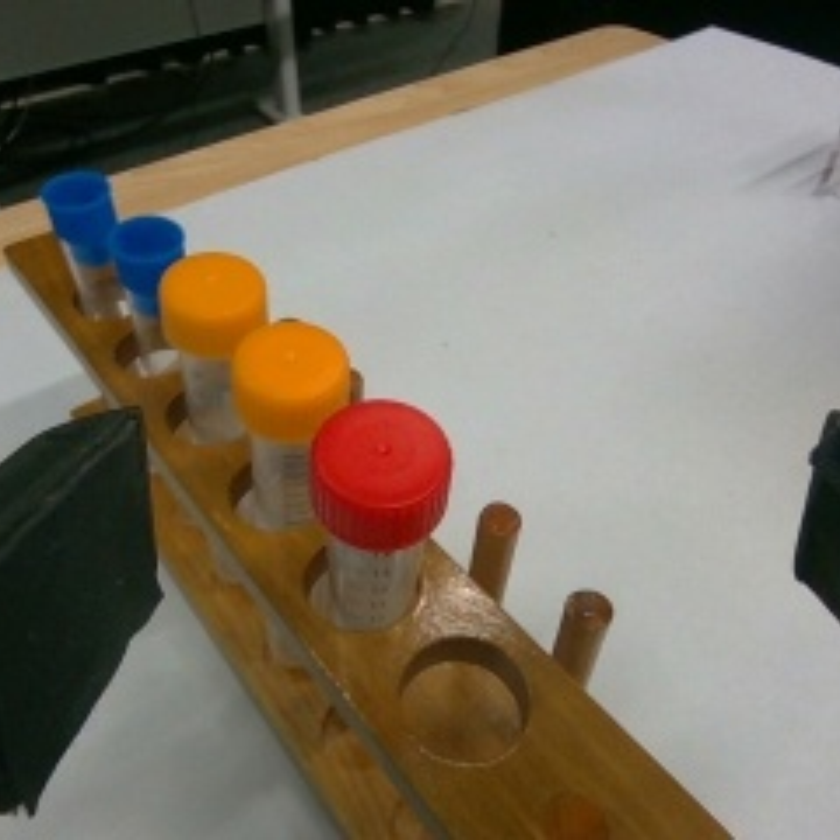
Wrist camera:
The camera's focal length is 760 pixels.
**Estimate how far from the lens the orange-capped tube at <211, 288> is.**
14.9cm

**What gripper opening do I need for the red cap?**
1.9cm

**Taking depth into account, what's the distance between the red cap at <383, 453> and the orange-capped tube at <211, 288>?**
6.2cm

